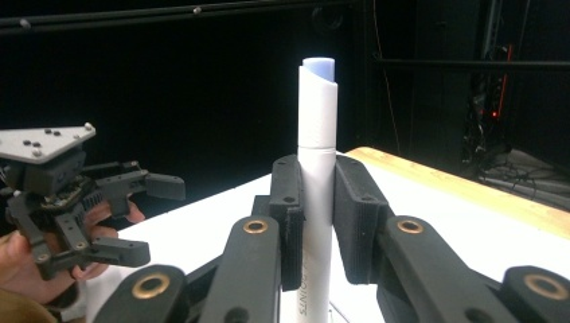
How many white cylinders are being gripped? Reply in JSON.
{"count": 1}

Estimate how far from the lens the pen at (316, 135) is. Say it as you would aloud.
Ten centimetres

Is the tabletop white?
Yes, it's white.

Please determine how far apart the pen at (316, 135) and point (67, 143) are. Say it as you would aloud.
Twenty-five centimetres

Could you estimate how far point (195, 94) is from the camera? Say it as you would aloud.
Ninety-seven centimetres

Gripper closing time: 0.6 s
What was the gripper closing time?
The gripper closing time was 0.6 s.

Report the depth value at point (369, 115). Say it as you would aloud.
One hundred forty-three centimetres

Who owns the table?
Can't tell from the photo.

